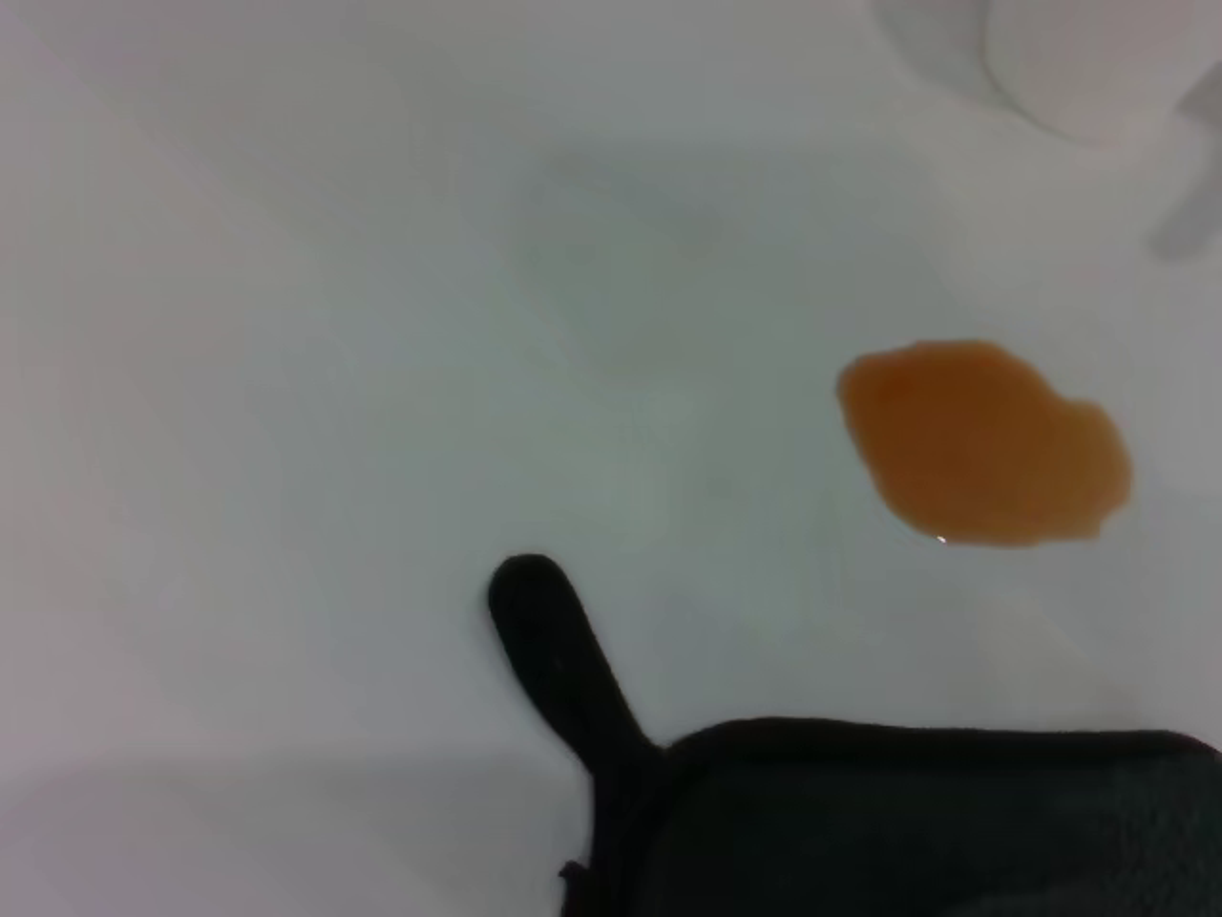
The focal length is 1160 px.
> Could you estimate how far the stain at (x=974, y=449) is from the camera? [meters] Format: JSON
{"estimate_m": 0.250}
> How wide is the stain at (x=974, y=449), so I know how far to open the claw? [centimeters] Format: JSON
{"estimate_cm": 6.0}
